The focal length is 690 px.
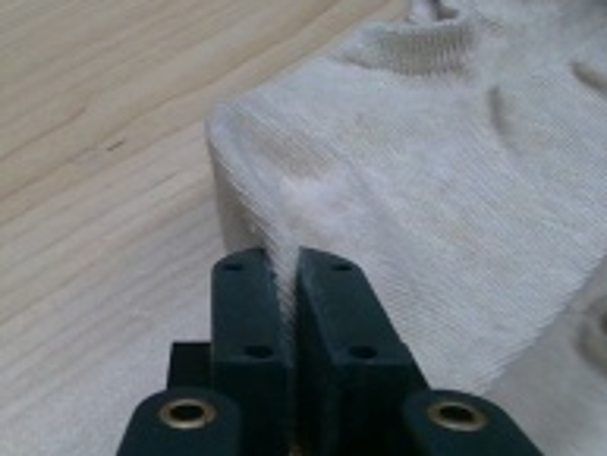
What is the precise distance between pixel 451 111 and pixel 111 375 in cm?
10.4

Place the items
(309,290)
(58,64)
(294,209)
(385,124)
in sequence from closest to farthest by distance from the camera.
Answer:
(309,290)
(294,209)
(385,124)
(58,64)

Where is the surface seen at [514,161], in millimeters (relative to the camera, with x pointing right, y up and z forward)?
(46, 15, 162)

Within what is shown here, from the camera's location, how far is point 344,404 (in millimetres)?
77

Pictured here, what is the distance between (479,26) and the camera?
18.1 centimetres

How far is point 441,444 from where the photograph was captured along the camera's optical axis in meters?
0.067

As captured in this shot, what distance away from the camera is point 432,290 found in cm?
13.2

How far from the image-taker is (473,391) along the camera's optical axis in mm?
119

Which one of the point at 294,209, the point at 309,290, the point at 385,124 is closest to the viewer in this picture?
the point at 309,290

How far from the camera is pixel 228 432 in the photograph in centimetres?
6.7

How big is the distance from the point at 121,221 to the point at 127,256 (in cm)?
1.3

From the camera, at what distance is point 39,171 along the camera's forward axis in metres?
0.202

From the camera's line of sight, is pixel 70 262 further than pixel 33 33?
No

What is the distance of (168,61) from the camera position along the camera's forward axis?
9.52 inches

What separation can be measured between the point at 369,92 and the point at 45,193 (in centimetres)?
9.9

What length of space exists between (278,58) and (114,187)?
82 mm

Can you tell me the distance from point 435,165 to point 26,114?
136 mm

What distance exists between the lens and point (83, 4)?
259 mm

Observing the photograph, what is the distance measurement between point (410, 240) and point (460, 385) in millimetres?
33

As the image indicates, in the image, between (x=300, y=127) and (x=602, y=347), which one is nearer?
(x=300, y=127)

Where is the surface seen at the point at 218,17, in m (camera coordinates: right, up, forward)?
(-0.033, 0.079, 0.261)

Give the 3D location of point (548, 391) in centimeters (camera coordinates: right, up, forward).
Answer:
(5.8, -4.0, 17.1)

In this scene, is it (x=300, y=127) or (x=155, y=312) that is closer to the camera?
(x=300, y=127)
